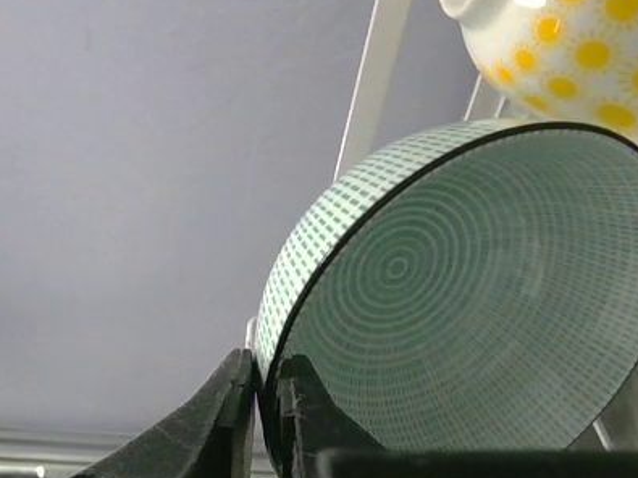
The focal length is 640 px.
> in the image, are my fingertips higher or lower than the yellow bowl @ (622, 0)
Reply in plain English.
In the image, the fingertips appear lower than the yellow bowl @ (622, 0).
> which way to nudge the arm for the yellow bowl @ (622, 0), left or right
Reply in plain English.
Hmm, right.
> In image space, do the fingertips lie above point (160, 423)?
Yes.
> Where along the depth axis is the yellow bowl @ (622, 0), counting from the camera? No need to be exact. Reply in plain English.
It's about 0.15 metres away.
